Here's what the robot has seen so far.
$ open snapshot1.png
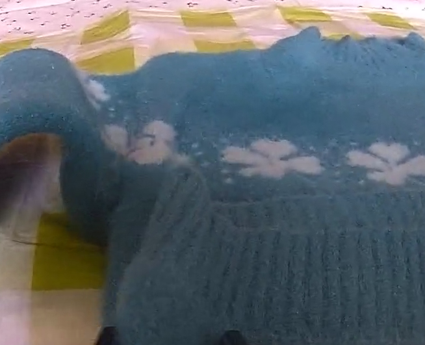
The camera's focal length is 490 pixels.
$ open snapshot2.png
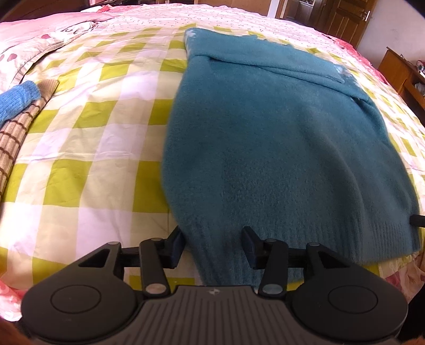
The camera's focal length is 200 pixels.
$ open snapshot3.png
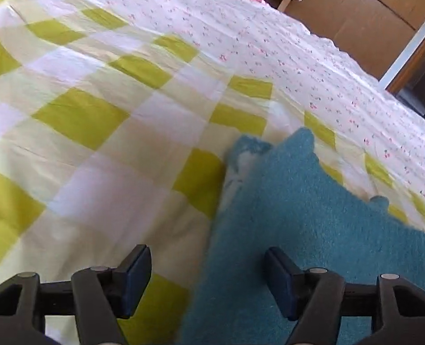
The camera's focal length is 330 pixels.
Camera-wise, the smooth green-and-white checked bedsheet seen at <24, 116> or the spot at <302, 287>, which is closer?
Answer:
spot at <302, 287>
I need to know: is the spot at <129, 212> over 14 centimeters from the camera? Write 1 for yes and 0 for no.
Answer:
1
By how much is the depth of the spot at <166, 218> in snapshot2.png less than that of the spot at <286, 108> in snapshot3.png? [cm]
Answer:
23.7
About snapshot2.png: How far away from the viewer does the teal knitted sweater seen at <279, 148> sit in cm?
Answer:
20.4
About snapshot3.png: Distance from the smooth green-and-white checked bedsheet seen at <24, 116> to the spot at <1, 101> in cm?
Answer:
2.5
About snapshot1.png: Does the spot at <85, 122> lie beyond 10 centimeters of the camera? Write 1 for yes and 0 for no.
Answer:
1
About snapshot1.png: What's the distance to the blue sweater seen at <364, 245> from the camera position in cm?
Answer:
20.6
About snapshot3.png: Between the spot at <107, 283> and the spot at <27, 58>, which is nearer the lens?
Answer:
spot at <107, 283>
